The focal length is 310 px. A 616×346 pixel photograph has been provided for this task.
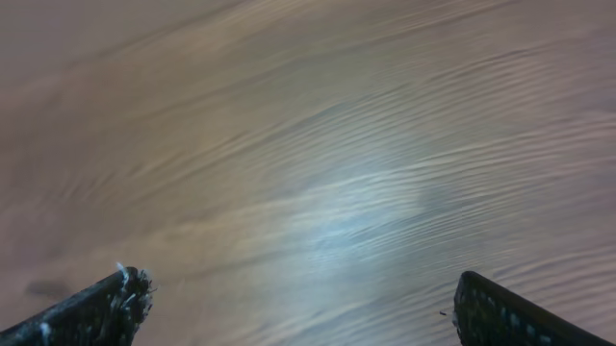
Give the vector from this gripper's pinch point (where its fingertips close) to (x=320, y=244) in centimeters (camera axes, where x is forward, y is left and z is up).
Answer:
(34.2, -2.2, -6.7)

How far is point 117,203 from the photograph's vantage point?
0.512 m

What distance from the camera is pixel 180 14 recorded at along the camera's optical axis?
575 millimetres

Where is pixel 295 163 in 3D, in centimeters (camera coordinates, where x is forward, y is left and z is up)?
(47.4, 1.4, 1.2)

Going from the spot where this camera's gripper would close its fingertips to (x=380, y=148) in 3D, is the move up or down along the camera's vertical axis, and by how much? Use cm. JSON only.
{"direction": "up", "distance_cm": 6.9}

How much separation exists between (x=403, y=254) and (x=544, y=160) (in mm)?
225

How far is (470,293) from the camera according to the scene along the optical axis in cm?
8.8

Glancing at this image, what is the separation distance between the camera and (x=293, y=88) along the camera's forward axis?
508 millimetres

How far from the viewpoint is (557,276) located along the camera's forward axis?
0.377 metres

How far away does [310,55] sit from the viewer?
518 millimetres

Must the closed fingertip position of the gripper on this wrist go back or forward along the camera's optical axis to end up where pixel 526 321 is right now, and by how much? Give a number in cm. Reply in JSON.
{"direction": "back", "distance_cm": 2.8}

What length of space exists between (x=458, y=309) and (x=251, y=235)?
38.7 centimetres

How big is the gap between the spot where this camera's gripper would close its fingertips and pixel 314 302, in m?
0.354

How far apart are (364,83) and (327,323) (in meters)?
0.353

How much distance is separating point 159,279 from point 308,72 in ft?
1.302

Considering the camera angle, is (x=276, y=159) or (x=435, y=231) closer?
(x=435, y=231)

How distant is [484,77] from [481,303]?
1.529 ft

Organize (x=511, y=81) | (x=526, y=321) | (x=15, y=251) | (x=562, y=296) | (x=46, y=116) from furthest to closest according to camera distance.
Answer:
1. (x=46, y=116)
2. (x=15, y=251)
3. (x=511, y=81)
4. (x=562, y=296)
5. (x=526, y=321)

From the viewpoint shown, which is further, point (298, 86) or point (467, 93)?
point (298, 86)

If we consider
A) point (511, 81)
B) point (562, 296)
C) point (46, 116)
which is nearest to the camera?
point (562, 296)

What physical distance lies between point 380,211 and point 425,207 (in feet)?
0.200

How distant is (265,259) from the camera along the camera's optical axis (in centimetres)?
44.6

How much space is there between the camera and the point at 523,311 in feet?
0.223

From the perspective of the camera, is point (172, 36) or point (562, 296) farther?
point (172, 36)

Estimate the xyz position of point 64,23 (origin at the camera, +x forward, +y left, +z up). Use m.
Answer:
(0.586, 0.457, 0.282)

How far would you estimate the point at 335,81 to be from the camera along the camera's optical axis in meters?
0.498

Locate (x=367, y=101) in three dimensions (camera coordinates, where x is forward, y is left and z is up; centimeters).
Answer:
(47.9, -9.5, 10.8)
